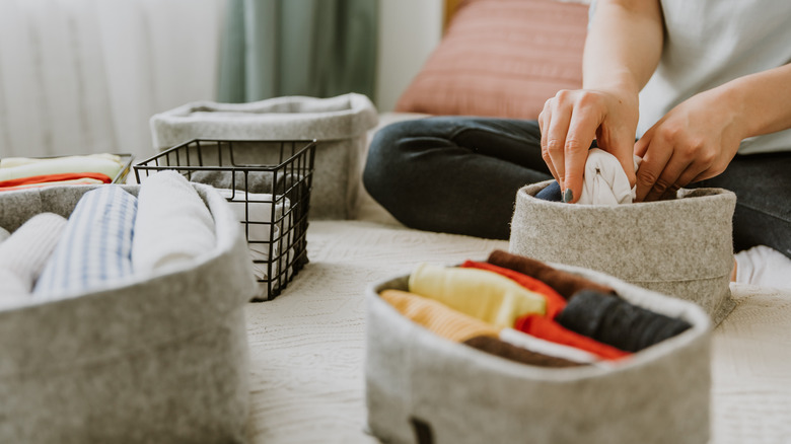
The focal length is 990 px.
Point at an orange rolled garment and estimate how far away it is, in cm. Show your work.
Location: (438, 316)
Endpoints: (379, 294), (496, 337)
Apparent size = √((496 - 379)² + (337 - 294)²) = 125 px
Physical size ≈ 8.6 cm
Distance = focal length × physical size / apparent size = 990 × 8.6 / 125 = 68.1 cm
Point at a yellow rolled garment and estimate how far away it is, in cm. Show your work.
Location: (477, 293)
Endpoints: (410, 276), (545, 310)
Apparent size = √((545 - 410)² + (310 - 276)²) = 139 px
Physical size ≈ 10.1 cm
Distance = focal length × physical size / apparent size = 990 × 10.1 / 139 = 71.9 cm
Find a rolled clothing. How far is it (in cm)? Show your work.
Location: (618, 321)
Endpoints: (561, 311), (688, 328)
Apparent size = √((688 - 561)² + (328 - 311)²) = 128 px
Physical size ≈ 8.6 cm
Distance = focal length × physical size / apparent size = 990 × 8.6 / 128 = 66.5 cm
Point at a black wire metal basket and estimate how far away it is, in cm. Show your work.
Location: (255, 196)
Endpoints: (198, 139), (307, 261)
Apparent size = √((307 - 198)² + (261 - 139)²) = 164 px
Physical size ≈ 18.1 cm
Distance = focal length × physical size / apparent size = 990 × 18.1 / 164 = 109.3 cm
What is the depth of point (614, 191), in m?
0.88
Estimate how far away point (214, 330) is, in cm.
67.6
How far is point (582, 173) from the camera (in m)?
0.89
